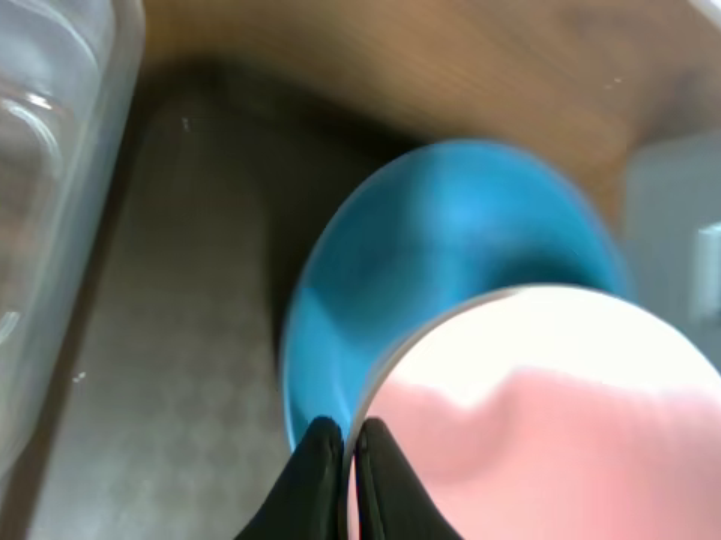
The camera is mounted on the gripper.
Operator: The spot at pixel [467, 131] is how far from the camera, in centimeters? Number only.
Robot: 28.7
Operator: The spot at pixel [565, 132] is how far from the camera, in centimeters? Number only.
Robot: 32.9
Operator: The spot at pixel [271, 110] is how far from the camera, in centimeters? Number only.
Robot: 22.6
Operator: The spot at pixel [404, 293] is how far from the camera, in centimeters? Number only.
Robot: 25.2
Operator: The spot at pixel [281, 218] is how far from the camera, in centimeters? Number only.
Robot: 22.5
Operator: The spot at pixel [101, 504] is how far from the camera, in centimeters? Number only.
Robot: 18.1
